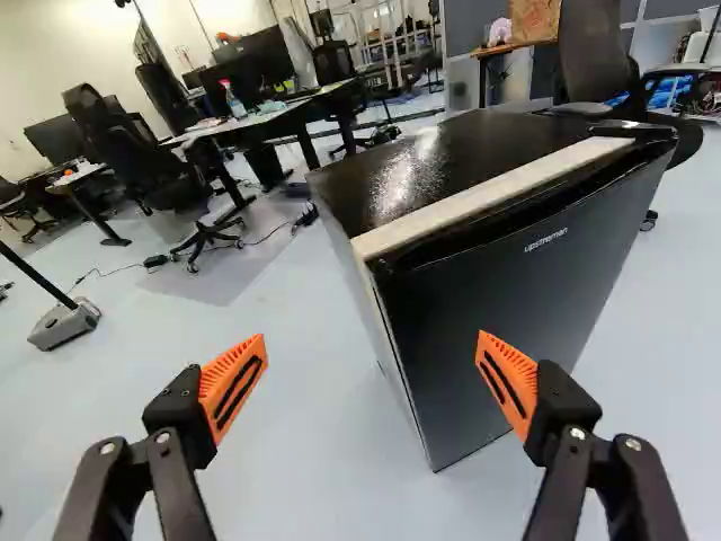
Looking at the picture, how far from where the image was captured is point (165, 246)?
2726 millimetres

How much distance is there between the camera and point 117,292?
2238mm

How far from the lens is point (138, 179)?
1.56 m

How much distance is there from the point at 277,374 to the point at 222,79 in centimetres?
213.6

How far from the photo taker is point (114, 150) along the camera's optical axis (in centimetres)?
143.4

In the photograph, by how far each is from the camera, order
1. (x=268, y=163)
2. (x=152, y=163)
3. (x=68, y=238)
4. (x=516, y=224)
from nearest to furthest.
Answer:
(x=516, y=224), (x=152, y=163), (x=268, y=163), (x=68, y=238)

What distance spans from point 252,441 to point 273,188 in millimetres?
2895

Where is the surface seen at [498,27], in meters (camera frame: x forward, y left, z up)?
(2.303, -1.120, 2.239)

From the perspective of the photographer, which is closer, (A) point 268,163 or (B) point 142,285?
(B) point 142,285

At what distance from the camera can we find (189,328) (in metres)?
1.63

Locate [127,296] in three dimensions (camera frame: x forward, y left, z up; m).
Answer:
(2.133, 1.955, -0.121)

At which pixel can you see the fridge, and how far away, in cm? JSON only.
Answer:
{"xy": [507, 310], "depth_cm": 42.3}

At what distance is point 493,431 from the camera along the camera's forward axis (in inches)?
30.25

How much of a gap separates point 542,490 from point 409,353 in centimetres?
30.7

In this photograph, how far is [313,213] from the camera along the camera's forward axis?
2.35 m

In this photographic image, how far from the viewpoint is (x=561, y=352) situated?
614 mm

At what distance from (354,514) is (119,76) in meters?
6.72

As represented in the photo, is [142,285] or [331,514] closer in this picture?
[331,514]
